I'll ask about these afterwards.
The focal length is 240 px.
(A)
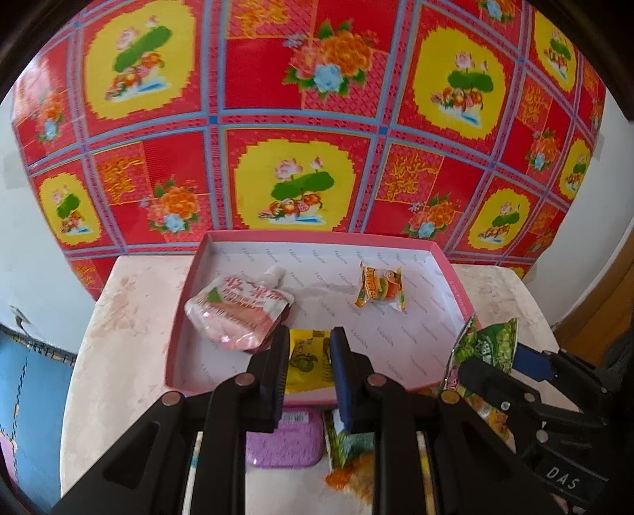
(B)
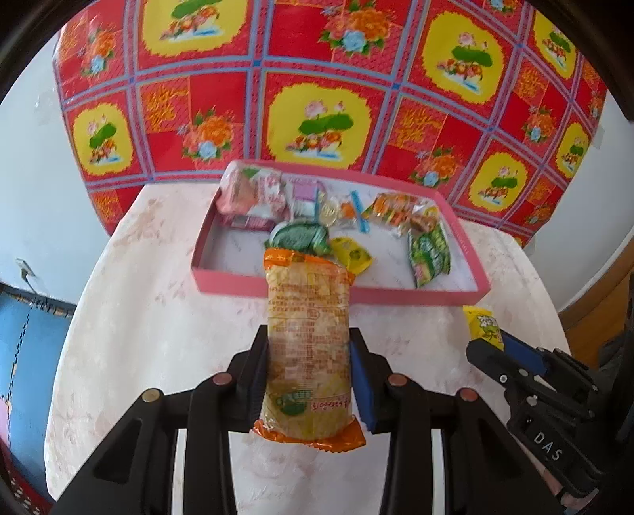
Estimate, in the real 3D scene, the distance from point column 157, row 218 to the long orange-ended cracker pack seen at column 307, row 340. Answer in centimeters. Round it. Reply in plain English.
That's roughly 23 cm.
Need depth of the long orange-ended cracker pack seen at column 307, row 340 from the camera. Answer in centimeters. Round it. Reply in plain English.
Maybe 10 cm.
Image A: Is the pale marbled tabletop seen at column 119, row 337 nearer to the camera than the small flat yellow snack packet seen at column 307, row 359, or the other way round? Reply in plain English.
It looks like the small flat yellow snack packet is nearer.
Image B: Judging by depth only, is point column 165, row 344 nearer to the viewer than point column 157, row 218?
yes
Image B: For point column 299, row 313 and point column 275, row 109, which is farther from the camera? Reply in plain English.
Looks like point column 275, row 109.
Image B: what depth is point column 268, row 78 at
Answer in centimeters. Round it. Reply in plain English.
I'd say 19 cm.
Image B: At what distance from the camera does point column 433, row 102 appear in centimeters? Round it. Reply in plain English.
Roughly 20 cm from the viewpoint.
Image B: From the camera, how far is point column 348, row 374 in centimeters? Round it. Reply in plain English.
The depth is 10 cm.
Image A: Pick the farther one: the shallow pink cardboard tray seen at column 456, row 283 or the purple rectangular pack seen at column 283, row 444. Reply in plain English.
Looks like the shallow pink cardboard tray.
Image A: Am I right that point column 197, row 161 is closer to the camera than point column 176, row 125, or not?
no
